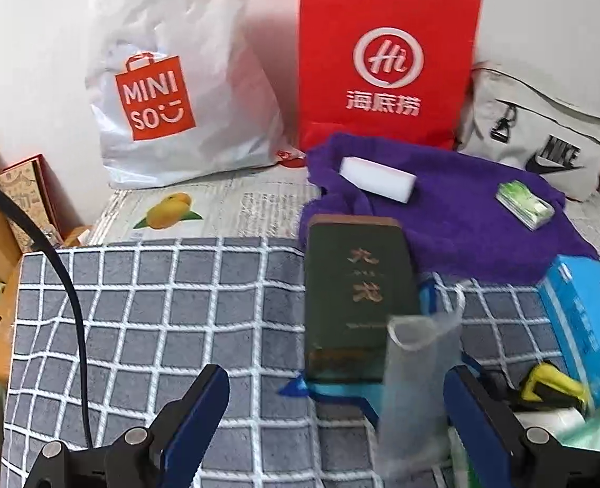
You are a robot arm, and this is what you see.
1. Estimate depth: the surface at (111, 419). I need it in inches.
Approximately 7.7 inches.
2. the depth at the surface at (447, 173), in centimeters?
Around 41.8 centimeters.
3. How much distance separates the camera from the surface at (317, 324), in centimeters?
19.4 centimeters or so.
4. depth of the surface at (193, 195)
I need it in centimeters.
39.7 centimeters.
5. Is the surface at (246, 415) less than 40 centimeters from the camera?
yes
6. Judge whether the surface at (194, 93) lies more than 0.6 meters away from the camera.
no
